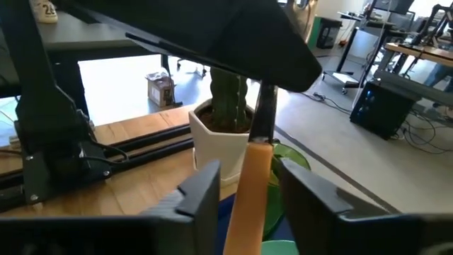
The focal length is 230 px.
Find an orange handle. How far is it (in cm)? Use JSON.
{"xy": [244, 234], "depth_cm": 9.3}
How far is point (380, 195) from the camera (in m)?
1.766
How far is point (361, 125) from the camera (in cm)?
267.0
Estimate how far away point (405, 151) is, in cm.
234.2
